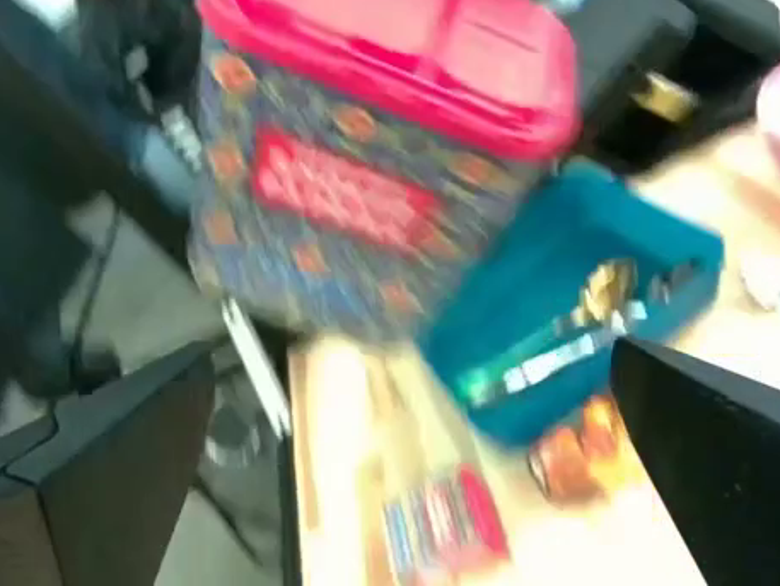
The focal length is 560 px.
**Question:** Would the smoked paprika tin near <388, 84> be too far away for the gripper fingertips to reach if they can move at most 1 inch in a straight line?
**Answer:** yes

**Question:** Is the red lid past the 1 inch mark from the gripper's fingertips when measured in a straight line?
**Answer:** yes

